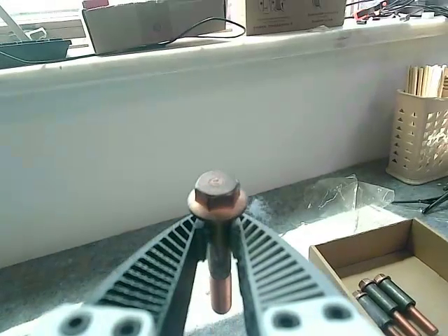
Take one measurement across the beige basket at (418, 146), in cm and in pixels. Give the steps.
Real span ≈ 15.3 cm
Edge pixels: (415, 184), (427, 98)
Span in the image = √((427 - 415)² + (184 - 98)²) = 87 px
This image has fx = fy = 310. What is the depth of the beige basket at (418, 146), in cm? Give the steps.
Depth = focal length × real span / span in the image = 310 × 15.3 / 87 = 54.5 cm
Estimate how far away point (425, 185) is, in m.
0.562
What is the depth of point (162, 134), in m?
0.474
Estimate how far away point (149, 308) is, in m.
0.083
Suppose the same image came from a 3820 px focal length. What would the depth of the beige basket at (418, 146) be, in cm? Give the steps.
Depth = focal length × real span / span in the image = 3820 × 15.3 / 87 = 671.8 cm
